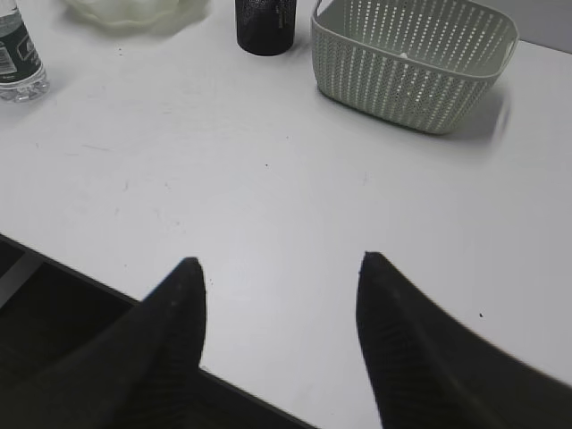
Q1. How far from the camera would you say point (263, 19) is?
1) 0.526 metres
2) 0.901 metres
A1. 1)

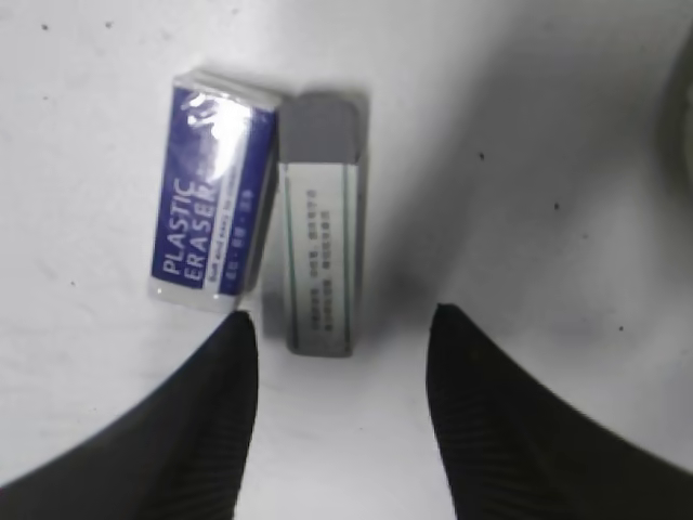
Q2. How far from the camera would you say the grey-white sleeved block near (322, 250) is?
1) 0.220 metres
2) 0.103 metres
3) 0.048 metres
4) 0.023 metres
A2. 2)

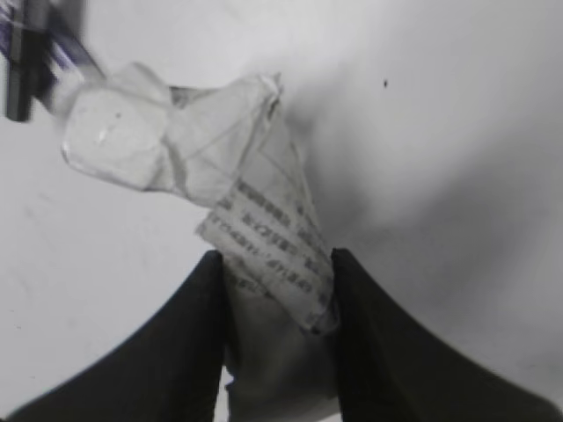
Q3. How far from the camera would you say the crumpled white printed waste paper near (212, 176) is?
1) 0.057 metres
2) 0.091 metres
3) 0.144 metres
A3. 2)

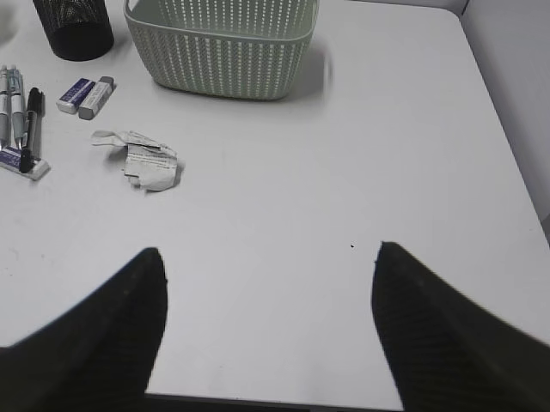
Q4. How far from the camera would you say the basket near (225, 47) is?
1) 0.434 metres
2) 0.151 metres
3) 0.734 metres
4) 0.256 metres
A4. 1)

